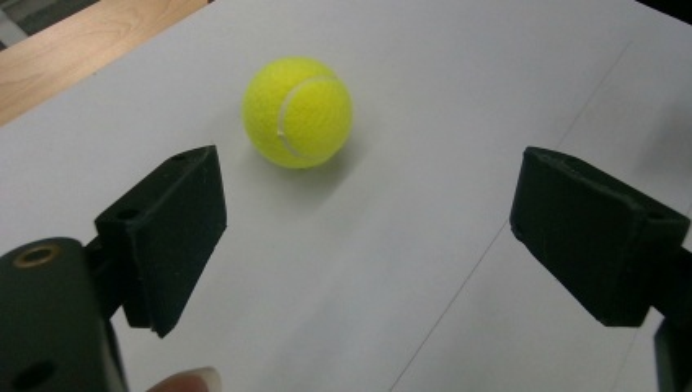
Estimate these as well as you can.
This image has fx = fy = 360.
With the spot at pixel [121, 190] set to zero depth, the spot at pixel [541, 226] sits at -134 millimetres.
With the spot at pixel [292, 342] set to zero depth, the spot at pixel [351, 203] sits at 39 millimetres.
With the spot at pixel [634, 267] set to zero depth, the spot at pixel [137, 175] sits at 161 millimetres.
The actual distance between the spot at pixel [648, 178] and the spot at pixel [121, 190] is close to 364 millimetres.
